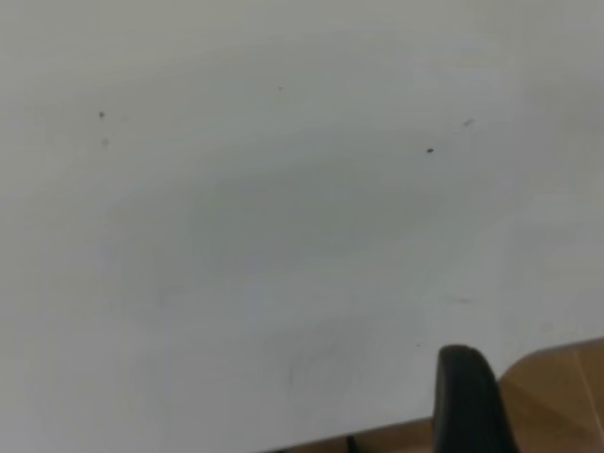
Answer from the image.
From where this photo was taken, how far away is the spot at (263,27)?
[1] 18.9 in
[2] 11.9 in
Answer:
[1] 18.9 in
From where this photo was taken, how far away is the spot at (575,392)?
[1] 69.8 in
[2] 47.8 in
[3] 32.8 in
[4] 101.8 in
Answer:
[2] 47.8 in
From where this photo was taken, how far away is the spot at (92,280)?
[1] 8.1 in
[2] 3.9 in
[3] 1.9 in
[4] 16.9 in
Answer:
[4] 16.9 in
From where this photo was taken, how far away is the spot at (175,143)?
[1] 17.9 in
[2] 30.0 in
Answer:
[1] 17.9 in
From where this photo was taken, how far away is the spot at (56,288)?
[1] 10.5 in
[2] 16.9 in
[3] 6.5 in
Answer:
[2] 16.9 in
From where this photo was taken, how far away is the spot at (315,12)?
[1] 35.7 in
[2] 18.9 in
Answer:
[2] 18.9 in
